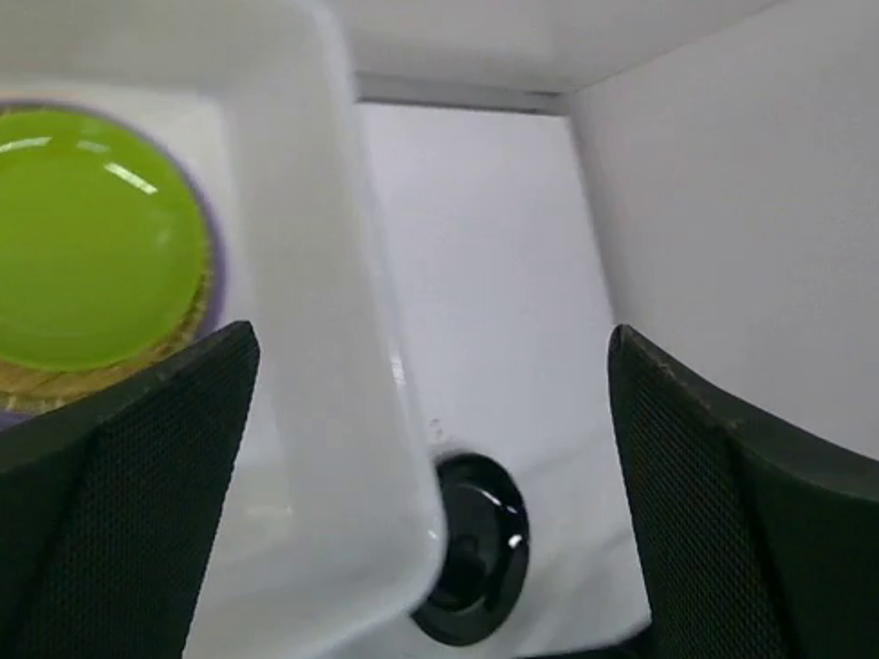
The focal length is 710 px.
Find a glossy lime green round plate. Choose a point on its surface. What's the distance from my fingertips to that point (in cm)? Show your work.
Where the fingertips would meet: pixel (427, 331), depth ~ 14.9 cm
Glossy lime green round plate: pixel (56, 237), depth ~ 40.1 cm
Ahead = object depth - fingertip depth = 40.1 - 14.9 = 25.2 cm
Right of the fingertips ~ -22.2 cm
Down from the fingertips ~ -2.5 cm
Distance = sqrt(ahead**2 + right**2 + down**2) = sqrt(25.2**2 + (-22.2)**2 + (-2.5)**2) = 33.7 cm
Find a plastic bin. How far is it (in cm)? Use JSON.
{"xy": [222, 60], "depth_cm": 48.4}
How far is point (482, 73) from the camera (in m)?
0.726
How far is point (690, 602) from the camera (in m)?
0.093
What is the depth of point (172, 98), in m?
0.506
